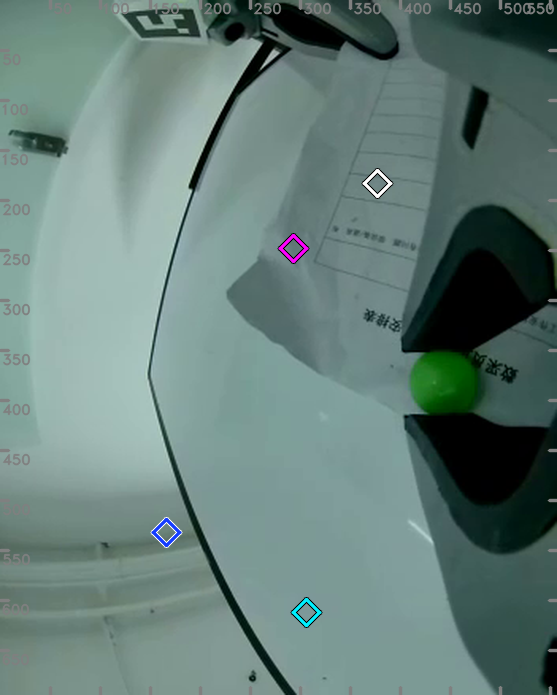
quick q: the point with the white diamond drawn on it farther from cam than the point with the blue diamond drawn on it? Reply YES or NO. NO.
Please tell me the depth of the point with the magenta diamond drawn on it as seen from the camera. I'd say 19.2 centimetres.
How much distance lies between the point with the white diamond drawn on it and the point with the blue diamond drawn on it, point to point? Roughly 248.5 centimetres in a straight line.
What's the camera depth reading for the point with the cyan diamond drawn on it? The camera is 11.4 centimetres from the point with the cyan diamond drawn on it.
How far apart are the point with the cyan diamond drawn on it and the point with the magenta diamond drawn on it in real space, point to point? They're about 28.7 centimetres apart.
